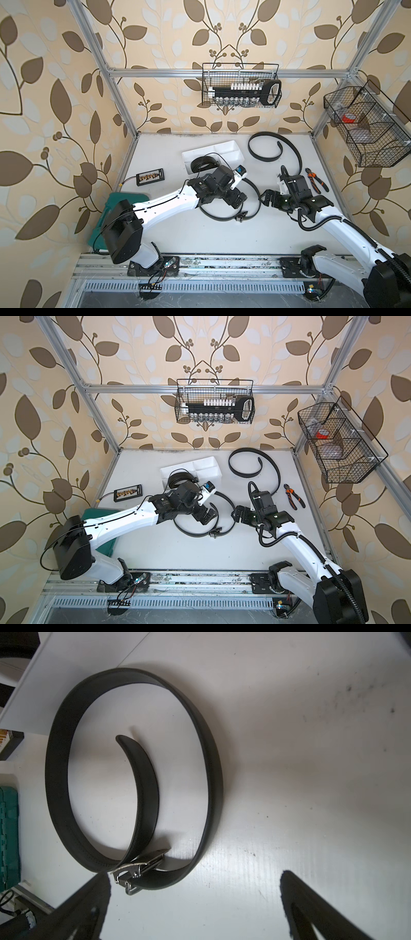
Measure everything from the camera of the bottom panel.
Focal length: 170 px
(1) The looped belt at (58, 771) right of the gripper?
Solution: No.
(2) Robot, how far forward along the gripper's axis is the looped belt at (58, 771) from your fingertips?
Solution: About 22.0 centimeters.
